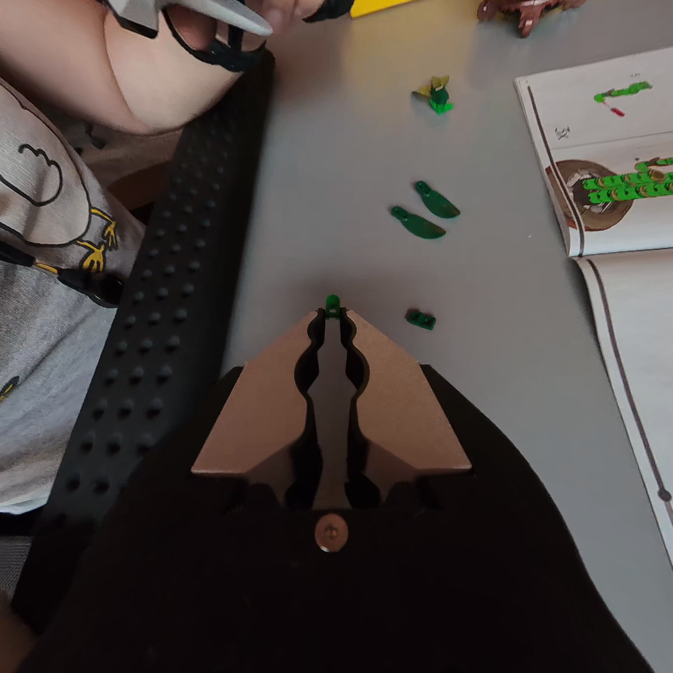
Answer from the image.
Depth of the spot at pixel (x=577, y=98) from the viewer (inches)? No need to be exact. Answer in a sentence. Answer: The spot at pixel (x=577, y=98) sits 9 inches from the camera.
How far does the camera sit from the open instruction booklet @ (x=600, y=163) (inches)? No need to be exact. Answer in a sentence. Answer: The camera is separated from the open instruction booklet @ (x=600, y=163) by 8 inches.
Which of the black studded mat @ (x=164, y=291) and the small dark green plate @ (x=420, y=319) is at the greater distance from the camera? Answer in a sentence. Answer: Looking at the black studded mat @ (x=164, y=291) and the small dark green plate @ (x=420, y=319), the one further back is the black studded mat.
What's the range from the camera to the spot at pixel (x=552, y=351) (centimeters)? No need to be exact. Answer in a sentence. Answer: The range from the camera to the spot at pixel (x=552, y=351) is 16 centimeters.
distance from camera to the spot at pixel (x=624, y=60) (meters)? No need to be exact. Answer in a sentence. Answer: The estimated depth of the spot at pixel (x=624, y=60) from the camera is 0.24 meters.
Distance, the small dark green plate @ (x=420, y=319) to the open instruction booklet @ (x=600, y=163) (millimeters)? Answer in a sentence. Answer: The actual distance between the small dark green plate @ (x=420, y=319) and the open instruction booklet @ (x=600, y=163) is close to 176 millimeters.
